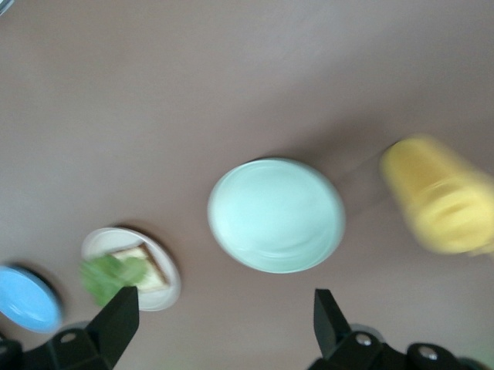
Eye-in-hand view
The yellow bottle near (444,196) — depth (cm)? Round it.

25 cm

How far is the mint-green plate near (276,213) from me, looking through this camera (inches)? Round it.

19 in

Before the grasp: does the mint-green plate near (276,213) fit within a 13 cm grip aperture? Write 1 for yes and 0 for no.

0

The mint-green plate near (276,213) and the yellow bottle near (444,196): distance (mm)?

257 mm

